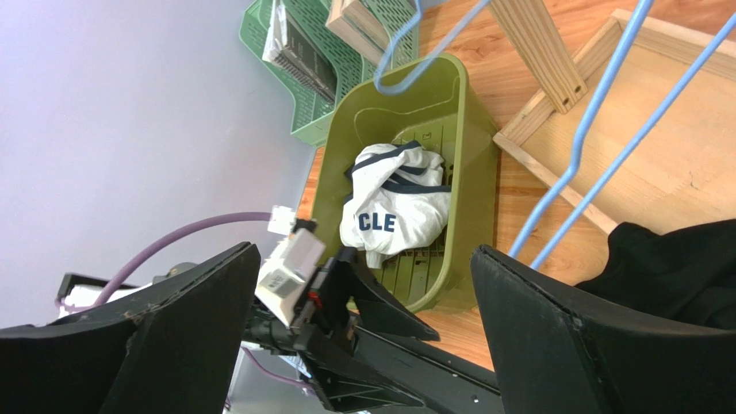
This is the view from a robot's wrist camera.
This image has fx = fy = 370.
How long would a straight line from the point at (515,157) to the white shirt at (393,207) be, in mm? ~194 mm
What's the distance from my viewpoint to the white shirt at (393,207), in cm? ~58.0 cm
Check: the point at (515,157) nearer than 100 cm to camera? Yes
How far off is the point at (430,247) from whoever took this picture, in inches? ~24.6 in
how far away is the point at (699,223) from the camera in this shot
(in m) ~0.411 m
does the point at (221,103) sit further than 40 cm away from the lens Yes
